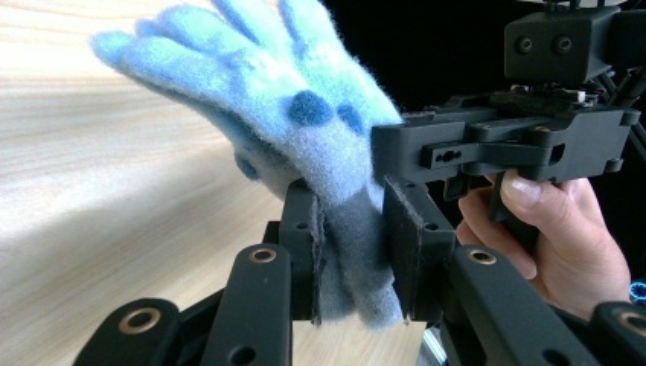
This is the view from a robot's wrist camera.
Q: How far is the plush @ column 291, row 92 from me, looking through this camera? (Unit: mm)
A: about 92 millimetres
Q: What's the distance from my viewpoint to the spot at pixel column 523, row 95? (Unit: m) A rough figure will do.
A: about 0.18 metres
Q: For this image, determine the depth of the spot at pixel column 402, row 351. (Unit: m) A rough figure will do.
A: about 0.29 metres
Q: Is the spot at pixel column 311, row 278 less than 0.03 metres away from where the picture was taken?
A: no
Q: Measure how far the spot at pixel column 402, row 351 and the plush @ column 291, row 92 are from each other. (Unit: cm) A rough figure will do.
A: about 28 centimetres
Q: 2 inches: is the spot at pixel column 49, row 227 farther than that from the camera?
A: yes
